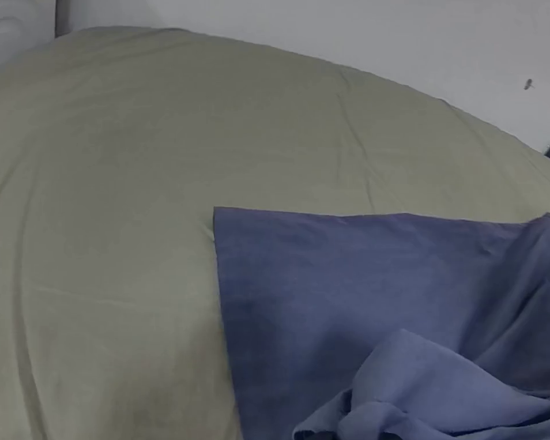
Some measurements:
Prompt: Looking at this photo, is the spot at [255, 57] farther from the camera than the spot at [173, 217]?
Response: yes

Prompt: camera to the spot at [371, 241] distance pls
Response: roughly 28.7 cm

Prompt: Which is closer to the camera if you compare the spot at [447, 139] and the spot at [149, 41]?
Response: the spot at [447, 139]

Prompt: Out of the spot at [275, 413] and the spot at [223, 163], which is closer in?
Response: the spot at [275, 413]

